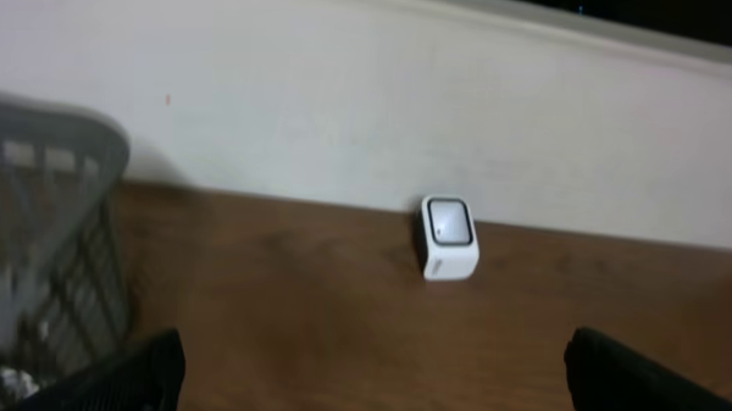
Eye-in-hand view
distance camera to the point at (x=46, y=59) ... 53 cm
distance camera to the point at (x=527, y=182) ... 70 cm
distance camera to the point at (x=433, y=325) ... 59 cm
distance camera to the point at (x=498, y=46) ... 53 cm
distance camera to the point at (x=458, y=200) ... 66 cm
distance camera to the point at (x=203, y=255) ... 60 cm
